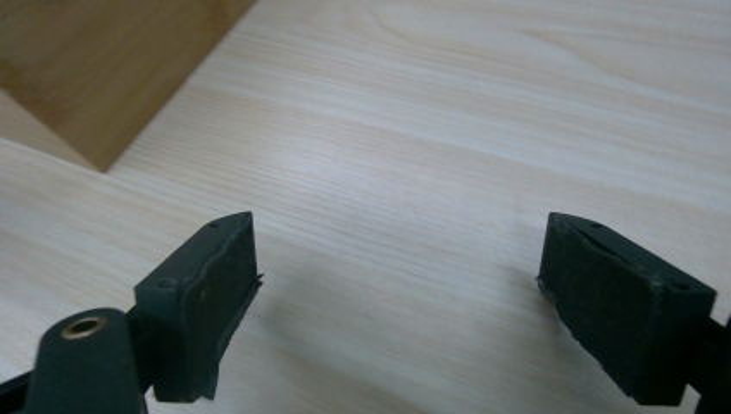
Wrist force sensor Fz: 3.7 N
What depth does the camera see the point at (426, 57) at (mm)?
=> 154 mm
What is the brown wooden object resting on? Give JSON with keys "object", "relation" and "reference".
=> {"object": "brown wooden object", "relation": "on", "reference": "light wood-grain surface"}
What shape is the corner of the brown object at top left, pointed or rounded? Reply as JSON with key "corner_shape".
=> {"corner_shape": "pointed"}
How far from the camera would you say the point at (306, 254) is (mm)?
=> 114 mm
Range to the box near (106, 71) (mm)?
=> 126 mm
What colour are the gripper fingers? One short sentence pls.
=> The gripper fingers are black.
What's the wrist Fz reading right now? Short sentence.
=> The wrist Fz reading is 3.7 N.
